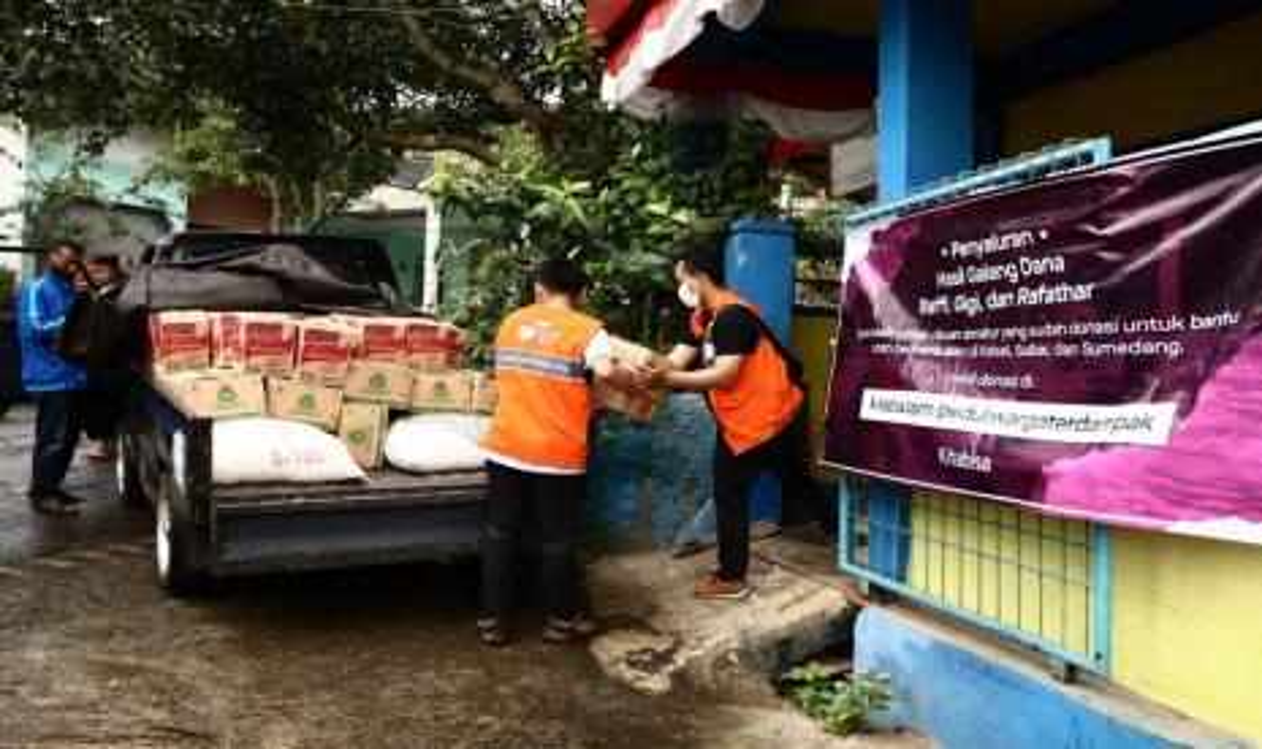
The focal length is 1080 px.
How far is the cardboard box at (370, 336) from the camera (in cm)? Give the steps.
Edges: (337, 320), (404, 322)
Physical span ~ 34.6 cm
Span in pixels = sqrt((404 - 337)**2 + (322 - 320)**2) = 67 px
Depth = focal length * physical span / span in pixels = 1080 * 34.6 / 67 = 557.7 cm
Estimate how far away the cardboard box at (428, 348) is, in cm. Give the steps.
Edges: (425, 318), (425, 372)
Physical span ~ 28.2 cm
Span in pixels = 372 - 318 = 54 px
Depth = focal length * physical span / span in pixels = 1080 * 28.2 / 54 = 564.0 cm
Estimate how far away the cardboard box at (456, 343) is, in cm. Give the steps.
Edges: (456, 325), (454, 368)
Physical span ~ 23.1 cm
Span in pixels = sqrt((456 - 454)**2 + (368 - 325)**2) = 43 px
Depth = focal length * physical span / span in pixels = 1080 * 23.1 / 43 = 580.2 cm
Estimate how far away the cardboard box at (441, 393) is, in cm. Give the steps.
Edges: (411, 390), (473, 391)
Physical span ~ 32.4 cm
Span in pixels = sqrt((473 - 411)**2 + (391 - 390)**2) = 62 px
Depth = focal length * physical span / span in pixels = 1080 * 32.4 / 62 = 564.4 cm
